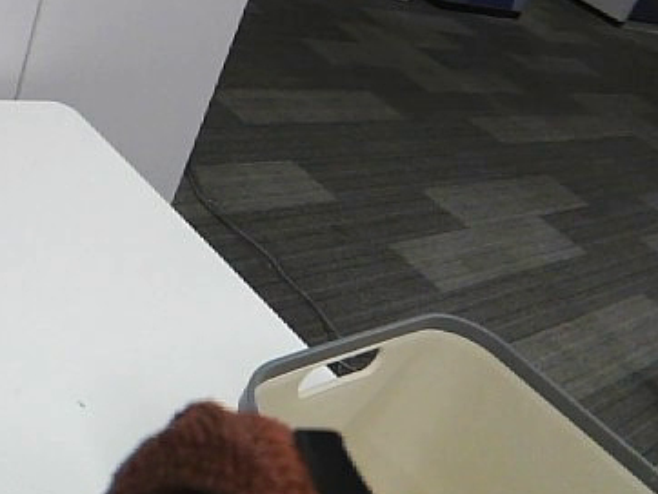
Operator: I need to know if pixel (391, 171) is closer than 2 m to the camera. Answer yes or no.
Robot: No.
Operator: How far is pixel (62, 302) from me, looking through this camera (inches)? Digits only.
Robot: 33.1
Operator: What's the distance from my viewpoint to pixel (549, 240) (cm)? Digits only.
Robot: 357.8
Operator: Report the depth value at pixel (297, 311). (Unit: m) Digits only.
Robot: 2.457
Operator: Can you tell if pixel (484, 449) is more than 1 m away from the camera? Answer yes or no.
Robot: No.
